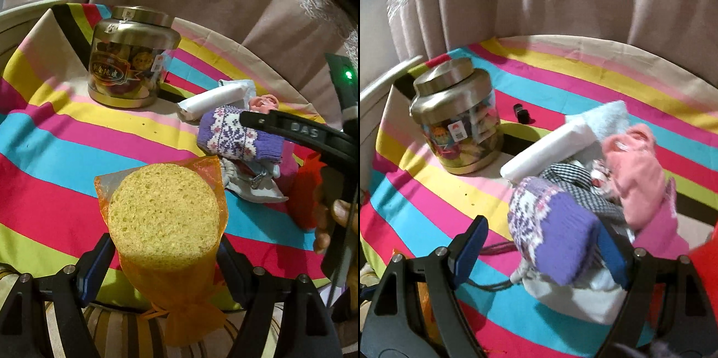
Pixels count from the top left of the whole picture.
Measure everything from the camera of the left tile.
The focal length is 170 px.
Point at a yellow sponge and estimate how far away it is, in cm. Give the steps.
Position in the image: (163, 209)
Endpoints: (108, 217), (219, 217)
Apparent size = 219 - 108 = 111 px
Actual size ≈ 7.4 cm
Depth = focal length × actual size / apparent size = 170 × 7.4 / 111 = 11.3 cm
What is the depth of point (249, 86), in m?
0.28
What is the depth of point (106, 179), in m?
0.14
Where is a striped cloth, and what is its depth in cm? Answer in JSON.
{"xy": [56, 165], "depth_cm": 17.2}
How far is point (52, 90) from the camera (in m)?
0.20
